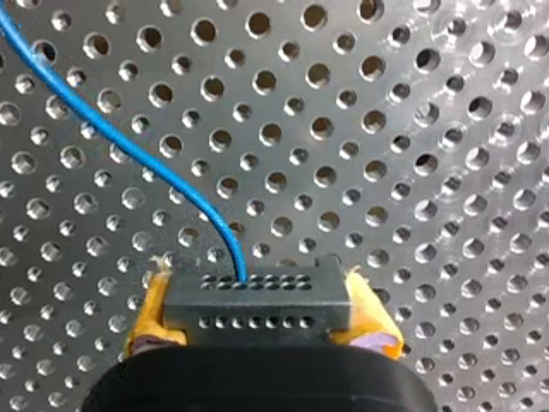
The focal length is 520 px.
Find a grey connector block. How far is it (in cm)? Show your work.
Position in the image: (282, 309)
Edge pixels: (163, 318), (347, 297)
Apparent size = √((347 − 163)² + (318 − 297)²) = 185 px
True size ≈ 4.0 cm
Distance from the camera = focal length × true size / apparent size = 520 × 4.0 / 185 = 11.2 cm
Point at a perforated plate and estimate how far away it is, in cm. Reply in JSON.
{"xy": [385, 129], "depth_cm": 20.3}
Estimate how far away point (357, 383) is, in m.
0.08
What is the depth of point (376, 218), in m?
0.22
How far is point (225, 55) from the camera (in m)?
0.19
